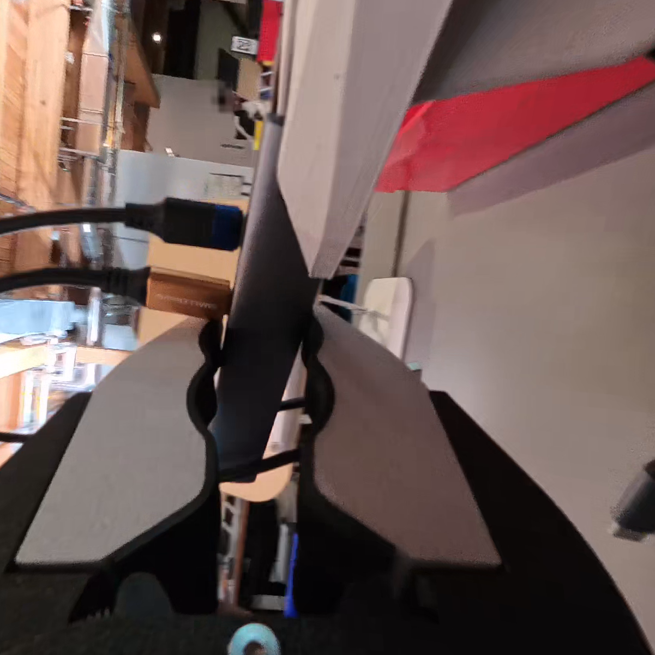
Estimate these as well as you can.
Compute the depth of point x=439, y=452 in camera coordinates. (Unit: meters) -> 0.082 meters
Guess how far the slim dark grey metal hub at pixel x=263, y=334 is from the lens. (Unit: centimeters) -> 11.4 centimeters
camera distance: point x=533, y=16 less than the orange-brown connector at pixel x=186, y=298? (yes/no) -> Yes
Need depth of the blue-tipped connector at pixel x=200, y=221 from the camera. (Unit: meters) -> 0.100 meters
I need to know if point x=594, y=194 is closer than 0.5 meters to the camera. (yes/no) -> Yes
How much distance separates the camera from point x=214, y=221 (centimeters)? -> 10.1 centimeters
